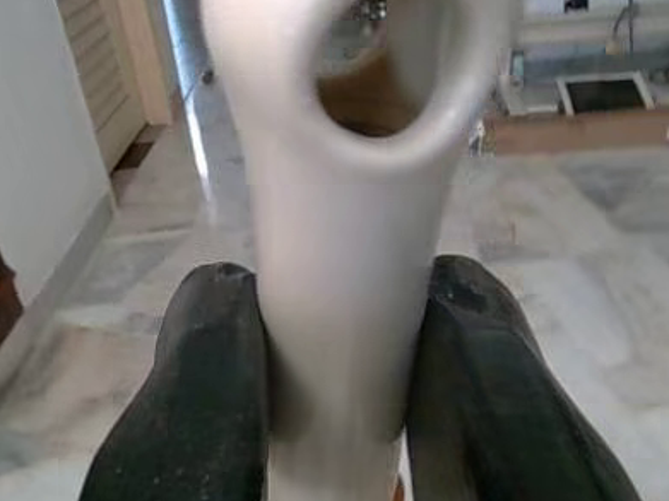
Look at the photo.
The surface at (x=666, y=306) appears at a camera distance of 124 centimetres.
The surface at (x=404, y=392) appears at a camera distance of 9 centimetres.
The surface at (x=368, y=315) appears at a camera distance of 8 centimetres.
